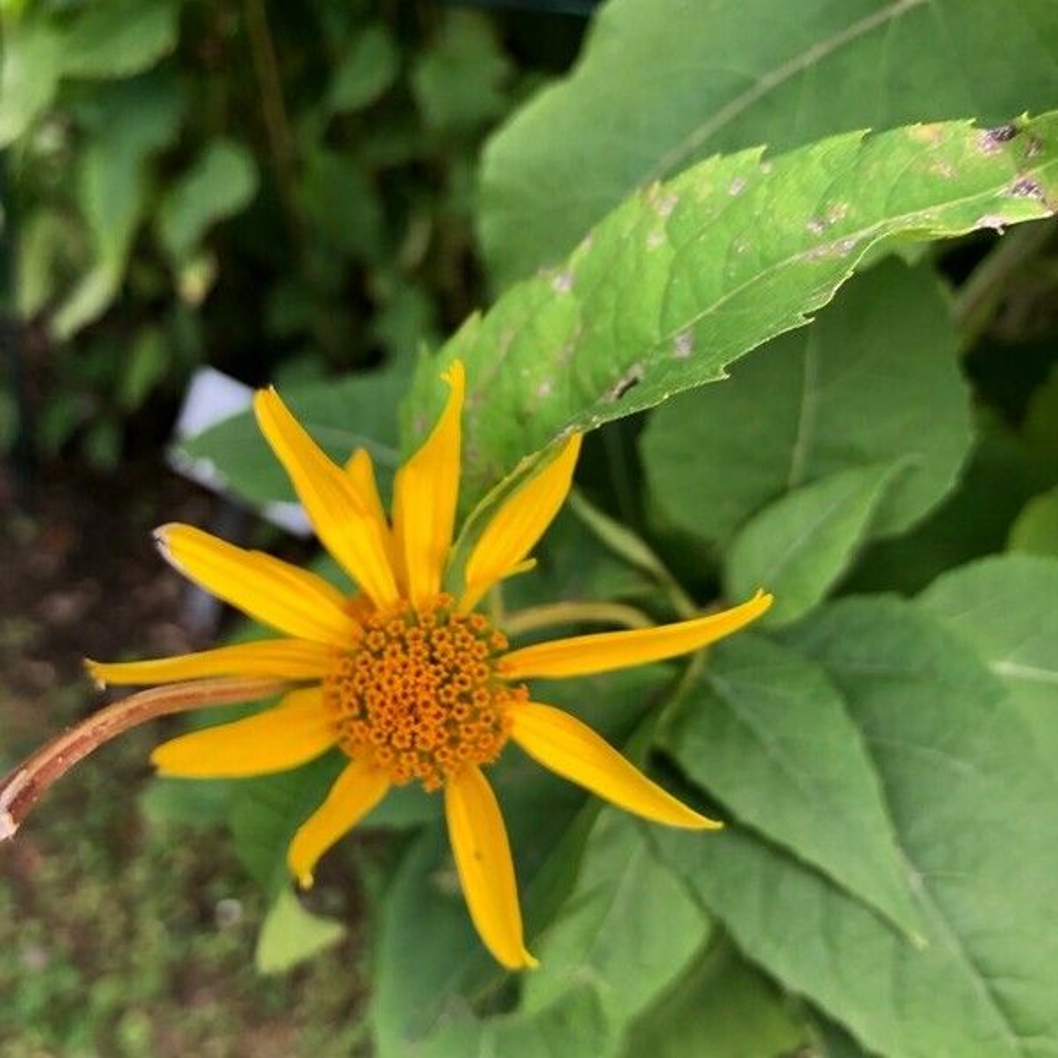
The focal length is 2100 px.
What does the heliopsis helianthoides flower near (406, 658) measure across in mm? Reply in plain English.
It's about 61 mm across.

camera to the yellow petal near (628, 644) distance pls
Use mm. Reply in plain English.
Estimated at 203 mm.

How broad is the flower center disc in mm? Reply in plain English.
Probably around 18 mm.

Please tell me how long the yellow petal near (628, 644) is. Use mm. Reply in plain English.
27 mm end to end.

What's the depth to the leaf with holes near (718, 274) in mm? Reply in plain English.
193 mm, roughly.

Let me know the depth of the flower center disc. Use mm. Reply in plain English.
The flower center disc sits about 209 mm away.

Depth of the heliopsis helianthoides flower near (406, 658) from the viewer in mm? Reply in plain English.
The depth is 209 mm.

